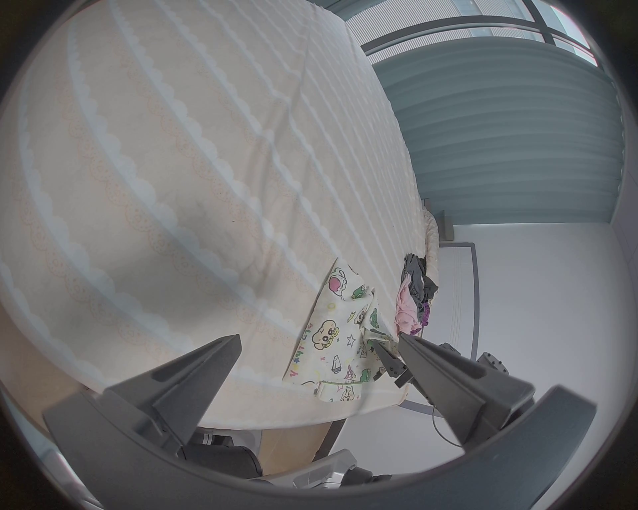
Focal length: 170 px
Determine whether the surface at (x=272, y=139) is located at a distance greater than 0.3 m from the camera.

No.

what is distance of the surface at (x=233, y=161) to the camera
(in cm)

Somewhere near 16.1 cm.

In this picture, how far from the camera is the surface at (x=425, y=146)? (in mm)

The camera is 1114 mm from the surface at (x=425, y=146).

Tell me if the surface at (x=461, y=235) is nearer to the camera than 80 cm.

No.

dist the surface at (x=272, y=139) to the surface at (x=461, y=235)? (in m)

roughly 1.986 m

